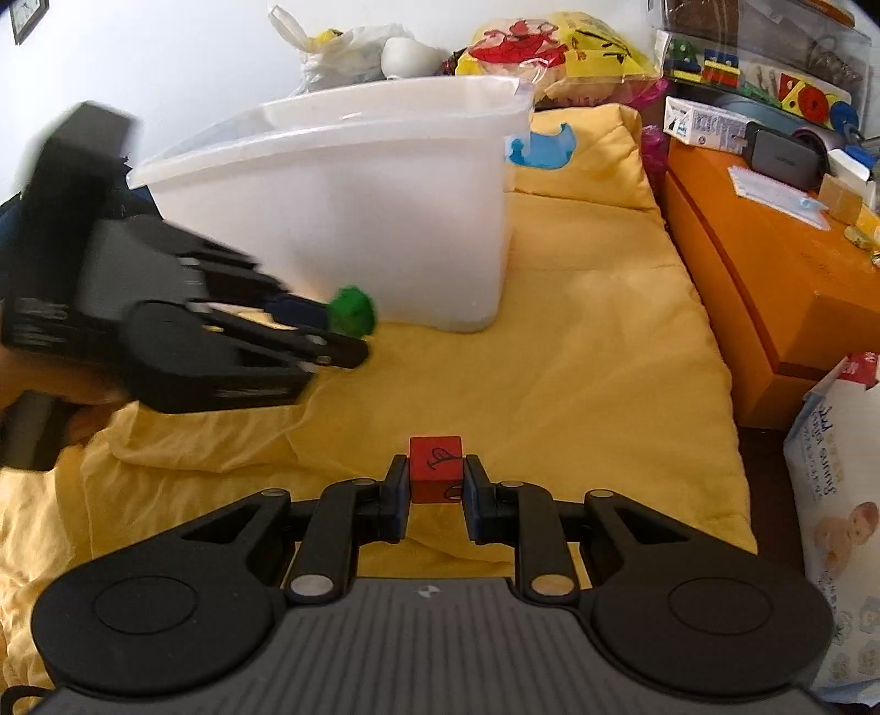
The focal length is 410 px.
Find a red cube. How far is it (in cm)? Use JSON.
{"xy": [435, 468], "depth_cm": 13.3}
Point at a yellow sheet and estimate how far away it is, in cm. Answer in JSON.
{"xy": [578, 385], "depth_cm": 20.6}
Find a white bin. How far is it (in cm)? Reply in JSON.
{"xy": [384, 219], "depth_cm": 20.4}
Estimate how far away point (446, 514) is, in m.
0.168
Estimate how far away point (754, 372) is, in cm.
18.2
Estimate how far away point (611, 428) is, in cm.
18.6
